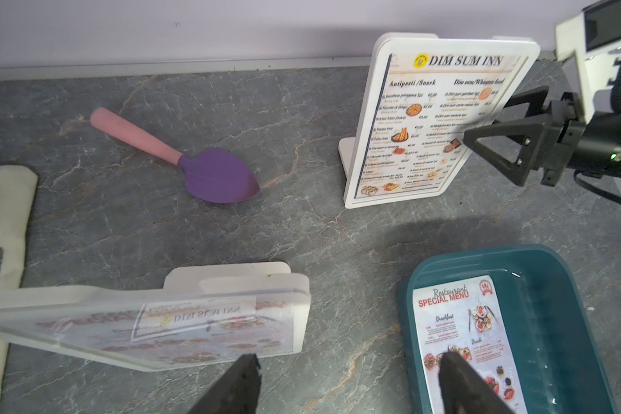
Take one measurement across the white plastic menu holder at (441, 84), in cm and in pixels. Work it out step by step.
Real span ≈ 22.6 cm
Edges: (350, 208), (463, 39)
Span in pixels = √((463 - 350)² + (208 - 39)²) = 203 px
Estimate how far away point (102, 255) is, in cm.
31.6
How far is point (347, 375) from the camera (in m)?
0.335
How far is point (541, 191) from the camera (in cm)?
48.5
